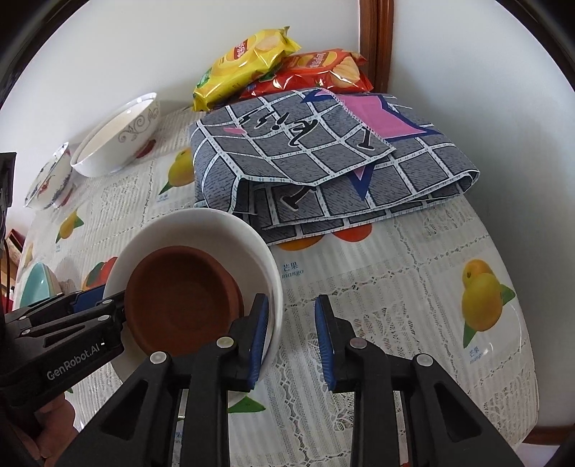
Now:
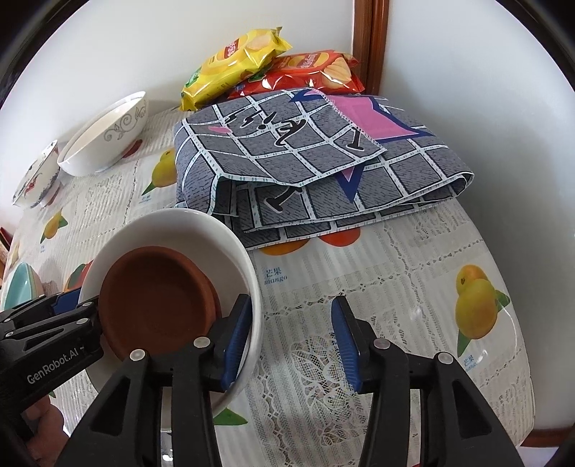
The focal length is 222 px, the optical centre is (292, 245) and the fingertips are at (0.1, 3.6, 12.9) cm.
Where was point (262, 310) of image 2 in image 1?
[280, 302]
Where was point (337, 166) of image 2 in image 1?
[349, 165]
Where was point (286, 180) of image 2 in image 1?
[301, 180]
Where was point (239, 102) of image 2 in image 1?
[252, 103]
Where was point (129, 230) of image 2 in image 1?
[152, 229]
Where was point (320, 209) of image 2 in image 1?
[333, 207]
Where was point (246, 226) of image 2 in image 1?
[264, 223]
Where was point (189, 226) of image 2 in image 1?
[212, 225]
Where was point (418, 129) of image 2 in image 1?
[425, 127]
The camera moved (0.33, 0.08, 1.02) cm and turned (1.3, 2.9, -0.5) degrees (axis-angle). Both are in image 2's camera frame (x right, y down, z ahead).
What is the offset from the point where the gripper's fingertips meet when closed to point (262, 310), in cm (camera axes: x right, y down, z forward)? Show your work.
In image 1: (280, 302)
Lens distortion: small
Corrected for the turn = (280, 302) rotated by (-1.3, -2.9, 0.5) degrees = (268, 307)
Parallax in x = 268 - 262 = 6 px, too small to triangulate
Depth ~ 14.5 cm
Right of the camera ~ -2.0 cm
Down from the camera ~ 4.4 cm
Offset = (right, down, depth) - fingertips = (-2.0, 4.4, 14.5) - (0.1, 3.6, 12.9) = (-2.1, 0.8, 1.6) cm
Between the fingers? maybe
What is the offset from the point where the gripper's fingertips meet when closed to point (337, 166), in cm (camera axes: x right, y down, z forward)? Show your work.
In image 1: (349, 165)
Lens distortion: small
Corrected for the turn = (349, 165) rotated by (-1.3, -2.9, 0.5) degrees = (337, 172)
Parallax in y = 172 - 166 = 6 px, too small to triangulate
Depth ~ 16.3 cm
Right of the camera ~ 3.5 cm
Down from the camera ~ -6.1 cm
Offset = (right, down, depth) - fingertips = (3.5, -6.1, 16.3) - (0.1, 3.6, 12.9) = (3.4, -9.7, 3.4) cm
Between the fingers? no
